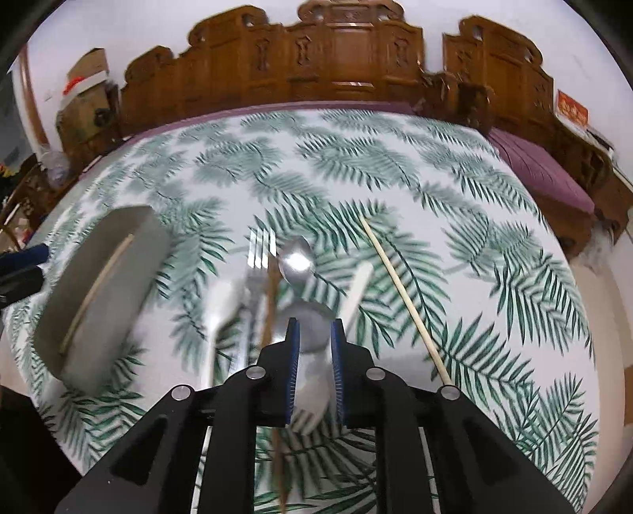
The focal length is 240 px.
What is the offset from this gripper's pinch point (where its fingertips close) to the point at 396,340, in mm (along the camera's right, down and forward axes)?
(59, 18, 40)

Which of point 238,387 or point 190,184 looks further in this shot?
point 190,184

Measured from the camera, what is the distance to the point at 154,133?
3.730 ft

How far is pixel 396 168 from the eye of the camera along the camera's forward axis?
32.1 cm

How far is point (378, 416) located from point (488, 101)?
31.29 inches

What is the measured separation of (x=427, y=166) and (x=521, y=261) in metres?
0.202

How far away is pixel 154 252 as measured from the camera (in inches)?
8.56

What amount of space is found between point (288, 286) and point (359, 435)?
131mm

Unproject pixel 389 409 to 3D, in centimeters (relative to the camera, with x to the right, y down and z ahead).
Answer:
(2.2, 4.2, 6.1)

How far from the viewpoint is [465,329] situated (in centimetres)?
16.6

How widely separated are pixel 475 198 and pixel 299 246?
0.833 ft

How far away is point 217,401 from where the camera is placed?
61 mm

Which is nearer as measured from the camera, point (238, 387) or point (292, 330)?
point (238, 387)

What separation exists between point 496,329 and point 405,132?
0.423 m

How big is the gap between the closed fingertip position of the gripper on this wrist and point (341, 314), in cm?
6.1

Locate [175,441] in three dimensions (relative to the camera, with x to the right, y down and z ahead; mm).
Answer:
(-37, 47, 44)

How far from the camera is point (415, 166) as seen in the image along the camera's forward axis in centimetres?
32.6

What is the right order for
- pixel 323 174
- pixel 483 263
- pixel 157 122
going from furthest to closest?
1. pixel 157 122
2. pixel 323 174
3. pixel 483 263

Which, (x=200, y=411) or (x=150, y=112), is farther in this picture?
(x=150, y=112)

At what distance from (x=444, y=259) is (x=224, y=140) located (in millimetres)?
487

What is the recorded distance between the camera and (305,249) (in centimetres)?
21.1

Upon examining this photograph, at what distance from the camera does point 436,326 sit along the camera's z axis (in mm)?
172

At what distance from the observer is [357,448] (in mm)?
123

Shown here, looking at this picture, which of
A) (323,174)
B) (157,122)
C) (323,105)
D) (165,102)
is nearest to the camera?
(323,174)

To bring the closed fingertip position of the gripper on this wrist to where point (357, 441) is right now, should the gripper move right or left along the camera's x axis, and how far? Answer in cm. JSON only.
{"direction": "right", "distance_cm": 2.6}

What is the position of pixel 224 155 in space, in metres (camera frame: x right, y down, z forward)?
(-0.168, -0.208, 0.399)

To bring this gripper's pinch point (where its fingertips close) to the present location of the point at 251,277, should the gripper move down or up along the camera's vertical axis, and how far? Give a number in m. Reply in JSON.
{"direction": "up", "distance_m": 0.027}
